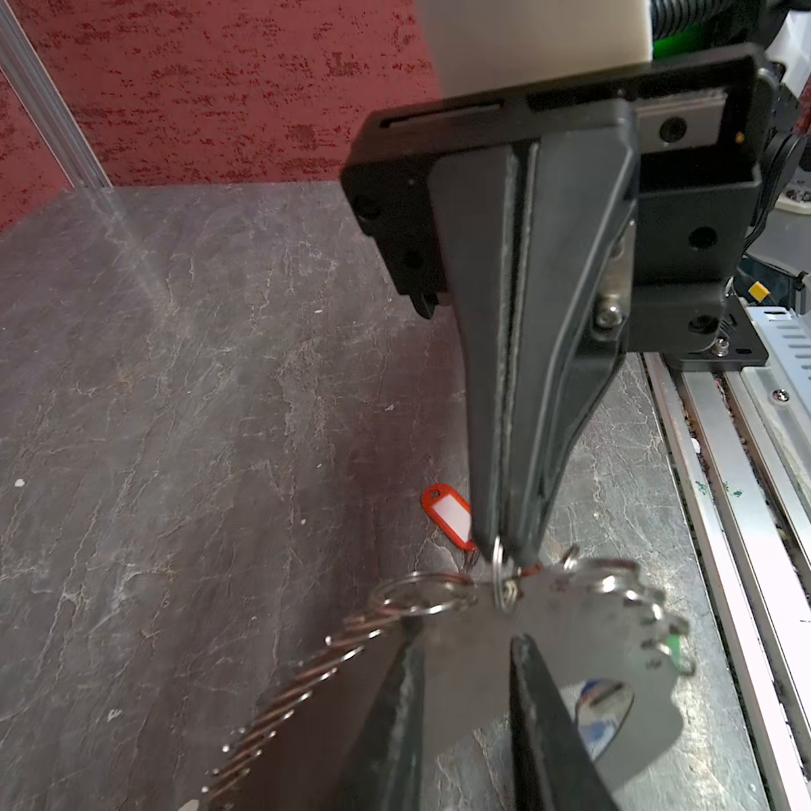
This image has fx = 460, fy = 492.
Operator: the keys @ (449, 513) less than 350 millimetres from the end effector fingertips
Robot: yes
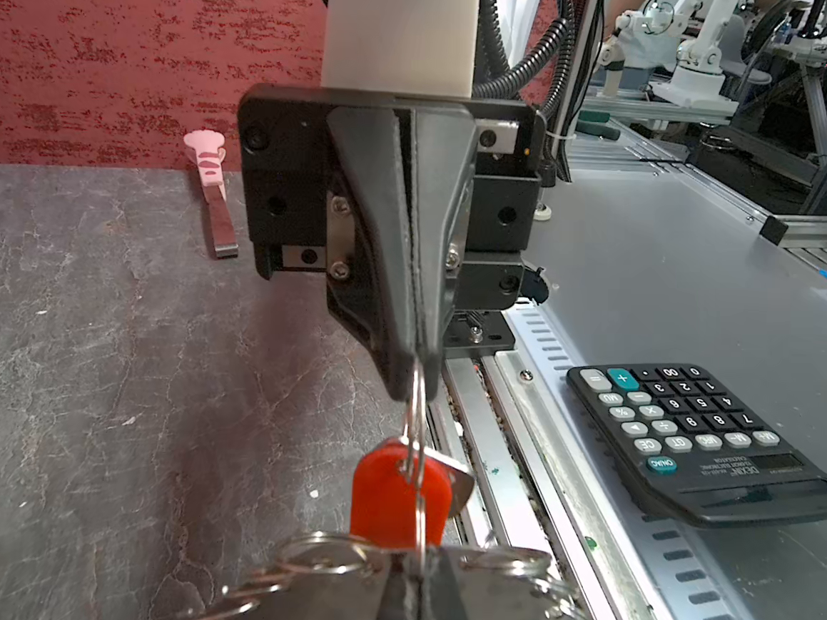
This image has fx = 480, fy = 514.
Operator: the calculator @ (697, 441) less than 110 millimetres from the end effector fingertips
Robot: no
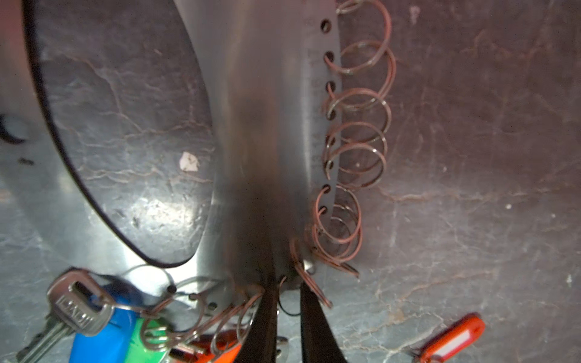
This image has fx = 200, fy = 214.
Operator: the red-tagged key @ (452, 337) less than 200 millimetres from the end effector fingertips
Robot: yes
